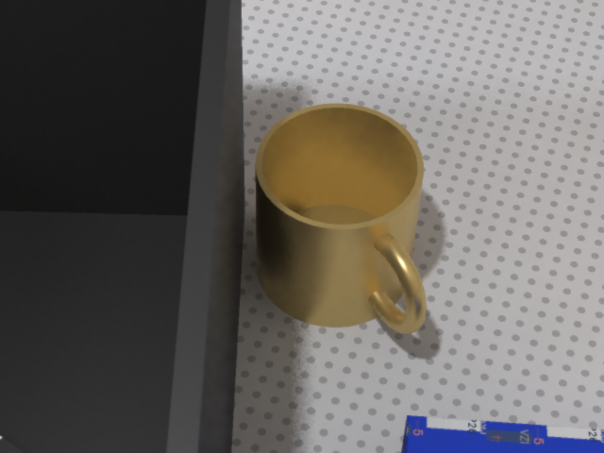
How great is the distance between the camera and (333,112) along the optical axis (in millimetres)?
695

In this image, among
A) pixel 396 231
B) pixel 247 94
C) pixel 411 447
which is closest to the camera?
pixel 411 447

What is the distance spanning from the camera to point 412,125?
2.614 feet

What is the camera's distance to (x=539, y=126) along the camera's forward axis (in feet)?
2.618

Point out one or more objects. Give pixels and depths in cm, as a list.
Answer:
- mug (340, 187): 74.0 cm

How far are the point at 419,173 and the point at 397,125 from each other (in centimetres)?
3.3

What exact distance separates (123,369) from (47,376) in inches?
1.47

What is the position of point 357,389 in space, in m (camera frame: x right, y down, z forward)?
(0.027, 0.081, 0.682)

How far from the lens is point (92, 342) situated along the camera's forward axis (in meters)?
0.693

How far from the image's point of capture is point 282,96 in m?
0.809

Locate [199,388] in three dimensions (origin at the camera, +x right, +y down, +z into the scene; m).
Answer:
(-0.032, 0.050, 0.423)

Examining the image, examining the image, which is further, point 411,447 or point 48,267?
point 48,267

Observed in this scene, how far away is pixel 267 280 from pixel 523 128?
19.2 centimetres

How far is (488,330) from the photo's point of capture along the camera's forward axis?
70.6cm

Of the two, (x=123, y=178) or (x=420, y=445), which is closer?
(x=420, y=445)

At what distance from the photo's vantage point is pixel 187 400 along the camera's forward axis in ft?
1.377

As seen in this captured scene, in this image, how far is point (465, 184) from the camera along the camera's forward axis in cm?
76.9

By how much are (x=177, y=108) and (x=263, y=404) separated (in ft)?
0.501
